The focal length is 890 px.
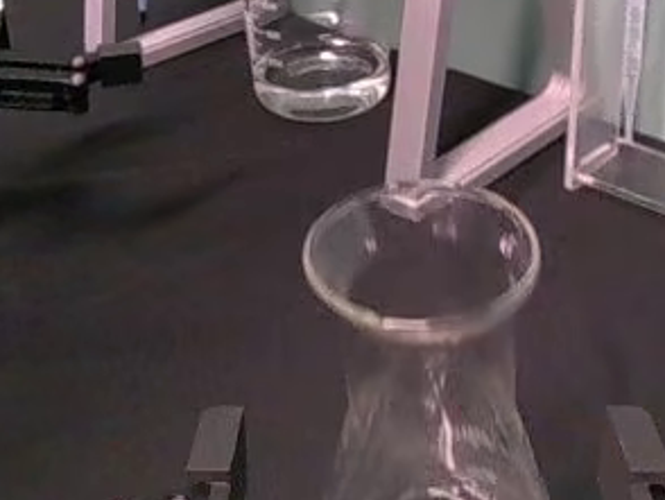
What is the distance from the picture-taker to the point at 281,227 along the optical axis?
44.0cm

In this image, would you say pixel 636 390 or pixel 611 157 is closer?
pixel 636 390

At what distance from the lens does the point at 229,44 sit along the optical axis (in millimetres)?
634

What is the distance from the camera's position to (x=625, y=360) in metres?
0.349

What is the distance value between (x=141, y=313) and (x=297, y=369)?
8.0 centimetres

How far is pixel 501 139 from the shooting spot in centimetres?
46.6

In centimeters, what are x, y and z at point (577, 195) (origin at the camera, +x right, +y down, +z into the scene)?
(12.3, -2.7, 43.8)

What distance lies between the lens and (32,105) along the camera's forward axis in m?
0.361

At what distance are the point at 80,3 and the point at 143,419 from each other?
1.548 ft

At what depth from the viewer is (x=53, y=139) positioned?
535 mm

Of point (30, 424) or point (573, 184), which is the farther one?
point (573, 184)

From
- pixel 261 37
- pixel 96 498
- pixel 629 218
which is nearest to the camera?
pixel 96 498

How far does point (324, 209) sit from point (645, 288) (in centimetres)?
15.9

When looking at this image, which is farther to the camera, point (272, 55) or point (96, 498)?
point (272, 55)

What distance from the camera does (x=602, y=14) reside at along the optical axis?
16.08 inches

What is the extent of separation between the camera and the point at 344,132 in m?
0.510

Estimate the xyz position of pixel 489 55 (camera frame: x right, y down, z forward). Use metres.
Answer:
(0.099, -0.122, 0.546)

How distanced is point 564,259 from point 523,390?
0.082 metres

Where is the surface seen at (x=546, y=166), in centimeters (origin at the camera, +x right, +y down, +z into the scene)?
(11.3, -4.4, 46.2)

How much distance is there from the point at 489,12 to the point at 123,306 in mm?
282

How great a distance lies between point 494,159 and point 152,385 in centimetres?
20.4

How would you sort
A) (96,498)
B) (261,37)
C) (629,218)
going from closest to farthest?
(96,498) → (629,218) → (261,37)

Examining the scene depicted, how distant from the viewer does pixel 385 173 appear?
47.2 cm
